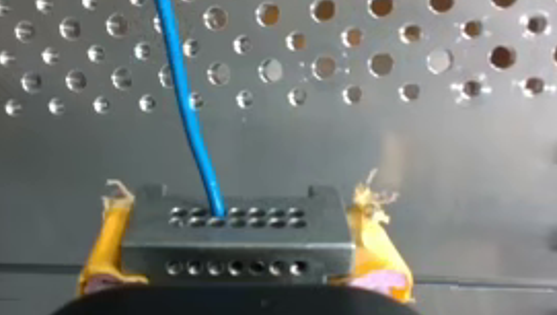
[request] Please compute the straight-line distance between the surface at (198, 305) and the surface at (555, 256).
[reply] 18.0 cm.
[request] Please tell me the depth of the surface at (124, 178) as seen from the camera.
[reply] 24.9 cm.
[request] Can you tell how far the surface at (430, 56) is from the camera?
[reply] 22.2 cm.
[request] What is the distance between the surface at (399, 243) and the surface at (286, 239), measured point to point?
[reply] 13.1 cm.
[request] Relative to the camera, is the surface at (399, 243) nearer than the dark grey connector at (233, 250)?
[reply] No.
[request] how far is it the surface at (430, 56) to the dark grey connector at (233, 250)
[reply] 13.8 cm.
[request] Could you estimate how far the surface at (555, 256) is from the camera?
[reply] 22.4 cm.
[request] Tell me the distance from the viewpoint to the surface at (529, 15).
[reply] 21.5 cm.
